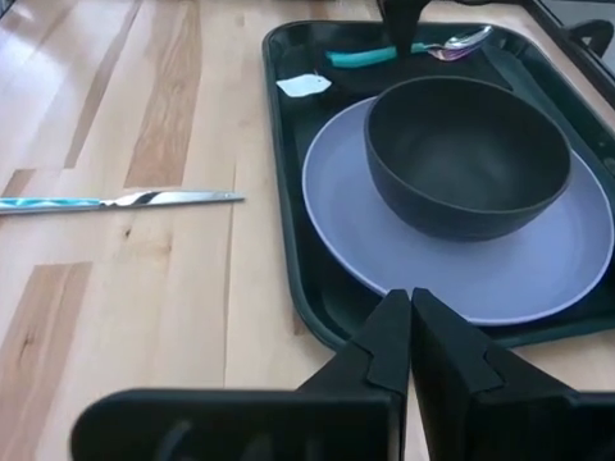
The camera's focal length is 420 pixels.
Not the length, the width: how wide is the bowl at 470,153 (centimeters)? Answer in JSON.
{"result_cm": 14.3}
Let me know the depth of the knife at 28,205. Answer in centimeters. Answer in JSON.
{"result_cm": 31.4}
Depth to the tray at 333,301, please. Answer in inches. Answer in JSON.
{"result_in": 11.4}
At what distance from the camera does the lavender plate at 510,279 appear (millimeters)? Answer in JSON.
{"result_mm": 310}
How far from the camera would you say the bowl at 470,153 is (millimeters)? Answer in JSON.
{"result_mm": 353}
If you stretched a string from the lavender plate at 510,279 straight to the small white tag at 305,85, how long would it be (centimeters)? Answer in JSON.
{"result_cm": 28.1}
